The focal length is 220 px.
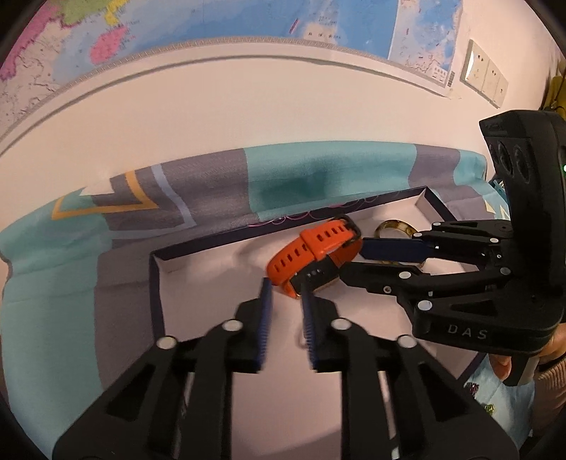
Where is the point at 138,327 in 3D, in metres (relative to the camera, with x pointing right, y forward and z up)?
(-0.111, 0.125, -0.075)

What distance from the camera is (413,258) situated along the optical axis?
13.6 centimetres

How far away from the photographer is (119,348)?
0.359 ft

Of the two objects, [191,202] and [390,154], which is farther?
[390,154]

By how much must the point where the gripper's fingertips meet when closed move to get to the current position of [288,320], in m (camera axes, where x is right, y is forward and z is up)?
(0.003, 0.016, -0.031)

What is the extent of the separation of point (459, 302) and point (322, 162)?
0.20 metres

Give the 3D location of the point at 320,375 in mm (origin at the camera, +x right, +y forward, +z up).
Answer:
(24, 122, -100)

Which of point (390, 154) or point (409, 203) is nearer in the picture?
point (409, 203)

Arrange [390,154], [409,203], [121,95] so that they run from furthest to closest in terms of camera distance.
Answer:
[390,154], [409,203], [121,95]

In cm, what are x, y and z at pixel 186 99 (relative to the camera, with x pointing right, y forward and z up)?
(-8.7, 15.2, 11.3)

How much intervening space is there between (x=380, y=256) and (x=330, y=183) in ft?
0.42

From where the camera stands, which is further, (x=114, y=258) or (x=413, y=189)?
(x=413, y=189)

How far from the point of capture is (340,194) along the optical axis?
0.881 feet

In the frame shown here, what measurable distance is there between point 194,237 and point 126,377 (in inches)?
4.52

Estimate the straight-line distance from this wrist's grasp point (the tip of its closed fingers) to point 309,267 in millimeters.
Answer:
39

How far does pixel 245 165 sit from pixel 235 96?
0.227 ft

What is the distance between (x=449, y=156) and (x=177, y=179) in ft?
1.46

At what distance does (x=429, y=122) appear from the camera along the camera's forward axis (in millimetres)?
259

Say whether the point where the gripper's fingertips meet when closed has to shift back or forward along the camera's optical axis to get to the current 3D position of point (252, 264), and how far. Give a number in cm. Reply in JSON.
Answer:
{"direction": "forward", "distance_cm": 4.0}

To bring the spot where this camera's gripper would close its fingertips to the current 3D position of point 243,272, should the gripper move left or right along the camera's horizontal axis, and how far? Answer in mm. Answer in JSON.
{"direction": "left", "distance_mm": 32}

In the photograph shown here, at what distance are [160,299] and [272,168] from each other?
15.9 cm

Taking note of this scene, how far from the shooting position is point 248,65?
0.15 meters

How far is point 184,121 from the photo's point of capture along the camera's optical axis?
16.7cm

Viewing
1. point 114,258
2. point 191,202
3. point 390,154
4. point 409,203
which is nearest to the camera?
point 114,258

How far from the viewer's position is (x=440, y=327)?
67mm

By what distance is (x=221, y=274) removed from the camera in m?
0.16

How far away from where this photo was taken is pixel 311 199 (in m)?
0.26
